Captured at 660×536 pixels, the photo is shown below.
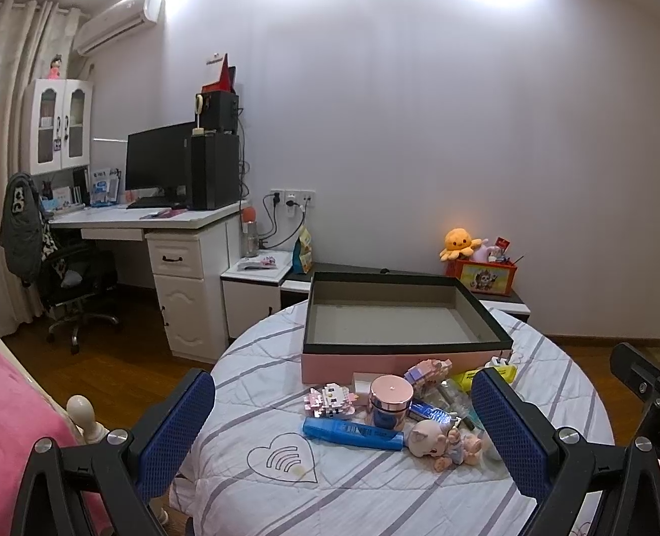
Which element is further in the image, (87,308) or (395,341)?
(87,308)

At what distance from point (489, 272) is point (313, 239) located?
3.042 ft

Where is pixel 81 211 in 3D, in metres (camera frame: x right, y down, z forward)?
(-1.701, -0.403, 1.594)

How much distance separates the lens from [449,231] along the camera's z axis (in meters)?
1.528

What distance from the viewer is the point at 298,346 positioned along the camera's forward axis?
44.0cm

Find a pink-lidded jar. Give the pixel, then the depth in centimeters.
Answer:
(391, 400), 27.7 centimeters

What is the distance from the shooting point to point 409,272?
162.2 centimetres

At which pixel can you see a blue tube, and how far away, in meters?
(353, 434), 0.270 meters

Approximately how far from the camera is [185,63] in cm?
144.5

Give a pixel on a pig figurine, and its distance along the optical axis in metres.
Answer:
[441, 445], 0.246 metres

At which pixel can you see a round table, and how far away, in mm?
[348,513], 197 mm

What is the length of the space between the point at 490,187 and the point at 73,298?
7.812ft

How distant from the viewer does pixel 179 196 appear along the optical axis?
5.159ft

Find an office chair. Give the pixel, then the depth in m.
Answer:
(98,271), 1.489 m

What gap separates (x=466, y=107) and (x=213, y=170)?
1.273m

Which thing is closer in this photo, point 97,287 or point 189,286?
point 189,286

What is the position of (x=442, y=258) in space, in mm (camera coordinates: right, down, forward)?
(538, -48, 1419)

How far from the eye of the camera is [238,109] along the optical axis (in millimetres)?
1485

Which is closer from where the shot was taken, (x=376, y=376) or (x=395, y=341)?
(x=376, y=376)

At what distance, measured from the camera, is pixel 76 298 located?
135.0cm

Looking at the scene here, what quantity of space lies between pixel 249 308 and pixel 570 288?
185.5 cm

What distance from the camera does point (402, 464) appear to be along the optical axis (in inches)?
9.73
